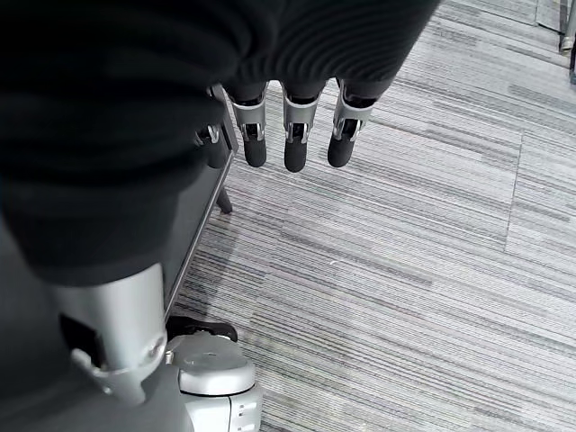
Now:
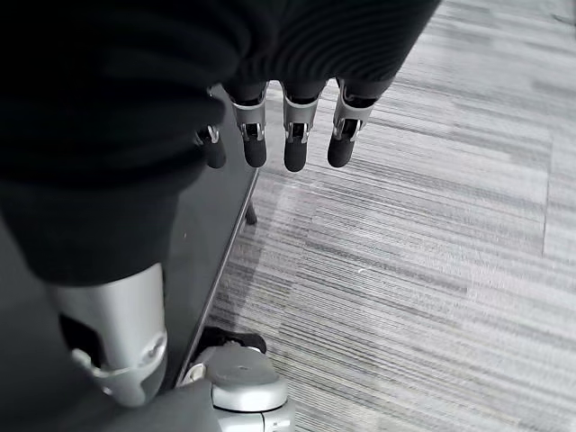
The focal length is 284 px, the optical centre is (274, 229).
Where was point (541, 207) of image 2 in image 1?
[506, 206]
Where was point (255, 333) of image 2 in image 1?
[226, 323]
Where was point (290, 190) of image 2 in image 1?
[267, 179]
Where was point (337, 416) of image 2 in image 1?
[304, 402]
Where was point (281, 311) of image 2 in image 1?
[253, 301]
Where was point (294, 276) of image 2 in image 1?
[268, 267]
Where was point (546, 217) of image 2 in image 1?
[511, 216]
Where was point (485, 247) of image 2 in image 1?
[452, 242]
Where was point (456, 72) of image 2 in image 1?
[436, 69]
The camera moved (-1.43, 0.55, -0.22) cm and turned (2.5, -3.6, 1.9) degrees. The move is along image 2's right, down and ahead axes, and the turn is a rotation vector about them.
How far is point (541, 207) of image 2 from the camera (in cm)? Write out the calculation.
Match in image 1: (506, 206)
Lens distortion: small
Without the rotation = (506, 206) rotated by (-2.5, 3.6, -1.9) degrees = (536, 209)
Disparity in x = 536 - 541 = -5 px, too small to triangulate
Depth ≈ 58.5 cm
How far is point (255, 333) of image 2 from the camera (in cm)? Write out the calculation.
Match in image 1: (226, 323)
Lens distortion: small
Without the rotation = (226, 323) rotated by (-2.5, 3.6, -1.9) degrees = (247, 337)
Disparity in x = 247 - 255 = -8 px, too small to triangulate
Depth ≈ 56.3 cm
